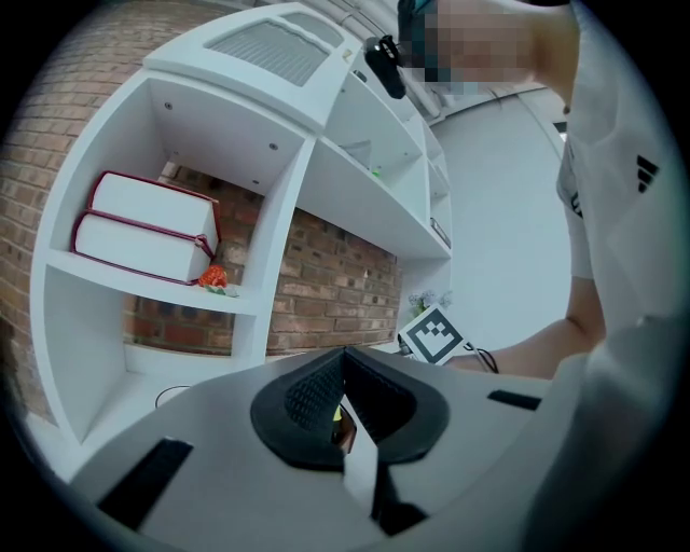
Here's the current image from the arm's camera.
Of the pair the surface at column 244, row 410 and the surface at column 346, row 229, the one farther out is the surface at column 346, row 229.
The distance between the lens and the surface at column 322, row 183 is 0.33 m.
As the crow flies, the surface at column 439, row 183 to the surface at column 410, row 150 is 0.23 m.
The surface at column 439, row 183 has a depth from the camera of 0.63 m.
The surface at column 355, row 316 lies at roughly 0.69 m from the camera.
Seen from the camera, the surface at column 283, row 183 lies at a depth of 0.22 m.
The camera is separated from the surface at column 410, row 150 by 0.50 m.
